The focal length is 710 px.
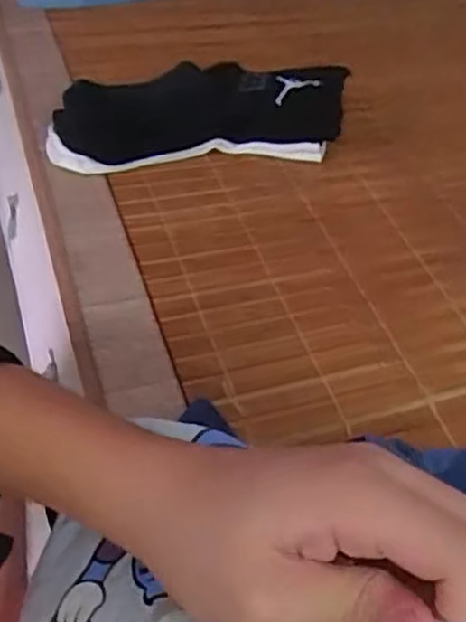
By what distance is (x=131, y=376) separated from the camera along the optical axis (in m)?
0.47

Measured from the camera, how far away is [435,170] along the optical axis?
0.67m

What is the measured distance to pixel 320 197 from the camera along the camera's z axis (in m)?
0.62

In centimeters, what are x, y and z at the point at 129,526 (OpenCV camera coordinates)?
(-3.6, 7.5, 24.8)

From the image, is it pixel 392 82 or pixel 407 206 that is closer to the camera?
pixel 407 206

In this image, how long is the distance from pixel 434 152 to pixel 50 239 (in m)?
0.40

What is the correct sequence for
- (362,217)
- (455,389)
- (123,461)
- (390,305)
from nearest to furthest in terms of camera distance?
1. (123,461)
2. (455,389)
3. (390,305)
4. (362,217)

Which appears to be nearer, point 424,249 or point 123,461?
point 123,461

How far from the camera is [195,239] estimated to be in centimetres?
57.3

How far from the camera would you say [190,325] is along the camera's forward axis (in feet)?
1.66

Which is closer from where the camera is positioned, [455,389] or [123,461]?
[123,461]

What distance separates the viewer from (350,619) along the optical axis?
217 millimetres

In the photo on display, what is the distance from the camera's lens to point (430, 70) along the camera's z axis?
0.82 meters

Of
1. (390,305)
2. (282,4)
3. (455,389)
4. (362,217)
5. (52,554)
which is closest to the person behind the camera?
(52,554)

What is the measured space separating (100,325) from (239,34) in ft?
1.56

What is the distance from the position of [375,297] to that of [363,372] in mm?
81

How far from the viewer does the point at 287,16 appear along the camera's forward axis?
86.9 centimetres

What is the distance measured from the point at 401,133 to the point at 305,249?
230mm

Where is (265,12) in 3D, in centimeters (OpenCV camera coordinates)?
(3.9, -35.7, 86.8)

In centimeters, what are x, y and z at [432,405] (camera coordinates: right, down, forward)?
(13.5, 6.4, 47.5)

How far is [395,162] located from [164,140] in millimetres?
218

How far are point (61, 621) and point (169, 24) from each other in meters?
0.72

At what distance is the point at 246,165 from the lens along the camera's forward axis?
653mm
